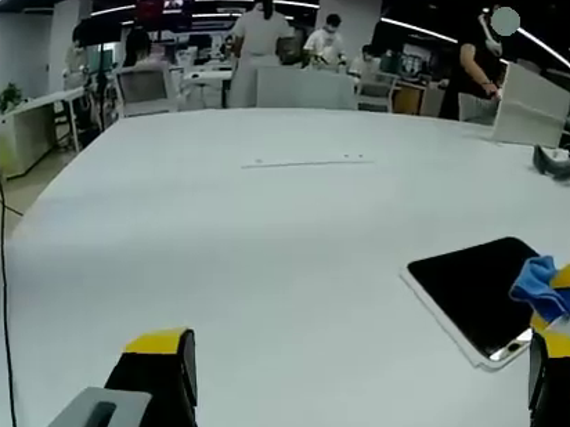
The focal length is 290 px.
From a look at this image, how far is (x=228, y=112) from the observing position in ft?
3.838

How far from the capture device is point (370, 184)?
55.7cm

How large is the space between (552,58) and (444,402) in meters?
6.203

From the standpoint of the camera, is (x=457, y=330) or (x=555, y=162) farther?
(x=555, y=162)

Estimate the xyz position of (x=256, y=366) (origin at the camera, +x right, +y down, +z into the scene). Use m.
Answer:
(-0.030, 0.128, 0.225)

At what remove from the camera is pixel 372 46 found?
441.9 centimetres

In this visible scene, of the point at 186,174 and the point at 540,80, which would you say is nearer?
the point at 186,174

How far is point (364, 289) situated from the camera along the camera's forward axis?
0.994 ft

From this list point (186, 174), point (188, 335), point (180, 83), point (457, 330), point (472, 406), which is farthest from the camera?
point (180, 83)

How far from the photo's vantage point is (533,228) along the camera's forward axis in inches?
16.21

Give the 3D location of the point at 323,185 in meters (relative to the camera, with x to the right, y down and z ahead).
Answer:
(0.070, -0.052, 0.543)

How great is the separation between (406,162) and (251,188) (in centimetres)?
41.1

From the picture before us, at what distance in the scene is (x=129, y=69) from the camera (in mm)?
1751

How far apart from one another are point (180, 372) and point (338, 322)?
210mm

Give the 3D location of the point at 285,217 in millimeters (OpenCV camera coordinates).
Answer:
(1, 6, 438)

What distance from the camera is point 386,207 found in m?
0.471

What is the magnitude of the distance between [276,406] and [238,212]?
305 mm

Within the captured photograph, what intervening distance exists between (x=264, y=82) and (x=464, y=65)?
1335 millimetres

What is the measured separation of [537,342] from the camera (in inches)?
2.78

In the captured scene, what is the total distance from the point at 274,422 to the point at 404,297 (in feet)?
0.627

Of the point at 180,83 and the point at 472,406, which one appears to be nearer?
the point at 472,406

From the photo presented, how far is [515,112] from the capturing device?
1.005m

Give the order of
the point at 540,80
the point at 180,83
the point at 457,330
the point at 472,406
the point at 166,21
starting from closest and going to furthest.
the point at 472,406 → the point at 457,330 → the point at 540,80 → the point at 180,83 → the point at 166,21
